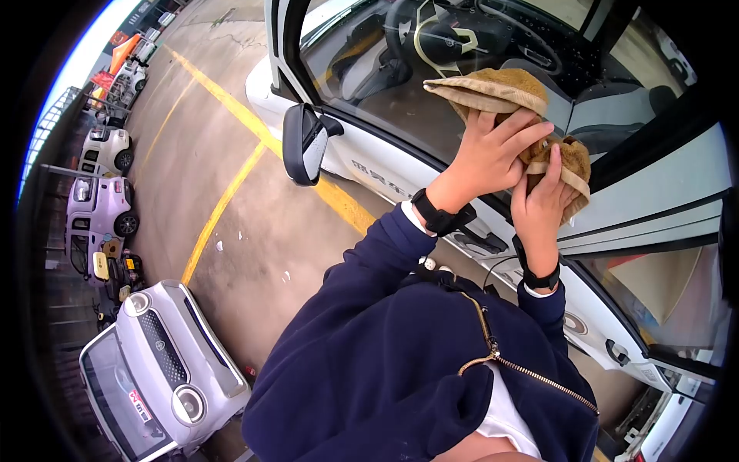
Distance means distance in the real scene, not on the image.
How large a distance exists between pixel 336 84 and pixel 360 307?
731 mm

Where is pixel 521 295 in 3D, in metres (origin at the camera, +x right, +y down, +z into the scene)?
(0.230, 0.077, 0.323)

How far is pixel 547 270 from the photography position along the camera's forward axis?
0.905 ft

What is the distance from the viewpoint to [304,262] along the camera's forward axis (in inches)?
60.28

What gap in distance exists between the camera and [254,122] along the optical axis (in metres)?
1.73

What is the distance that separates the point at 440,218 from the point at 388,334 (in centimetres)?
17.0

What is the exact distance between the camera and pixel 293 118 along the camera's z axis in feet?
1.40

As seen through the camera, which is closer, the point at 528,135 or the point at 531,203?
the point at 528,135

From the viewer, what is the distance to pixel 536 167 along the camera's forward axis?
0.22 m

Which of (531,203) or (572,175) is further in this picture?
(531,203)

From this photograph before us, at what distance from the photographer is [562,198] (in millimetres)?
228

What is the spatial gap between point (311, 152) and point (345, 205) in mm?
992

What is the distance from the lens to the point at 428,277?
1.571 ft

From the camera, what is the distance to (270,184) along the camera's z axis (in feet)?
5.28

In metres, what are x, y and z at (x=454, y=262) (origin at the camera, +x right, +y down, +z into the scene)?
(0.414, 0.077, 1.227)

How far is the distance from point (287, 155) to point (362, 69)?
0.48m

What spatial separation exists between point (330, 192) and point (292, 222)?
0.34 meters

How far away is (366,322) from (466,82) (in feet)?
0.87

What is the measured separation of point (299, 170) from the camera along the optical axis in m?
0.45

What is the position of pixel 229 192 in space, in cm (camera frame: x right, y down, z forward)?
(-127.6, -47.9, 172.2)
